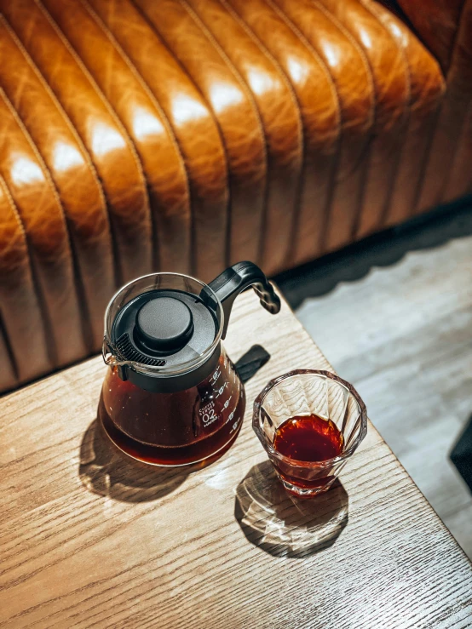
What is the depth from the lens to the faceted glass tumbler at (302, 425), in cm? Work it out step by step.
Edge pixels: (306, 369), (306, 496)
True span across the view ≈ 13.0 cm
Span in pixels = 496 - 369 = 127 px
Focal length ≈ 640 px
Depth = focal length · true span / span in pixels = 640 · 13.0 / 127 = 65.5 cm
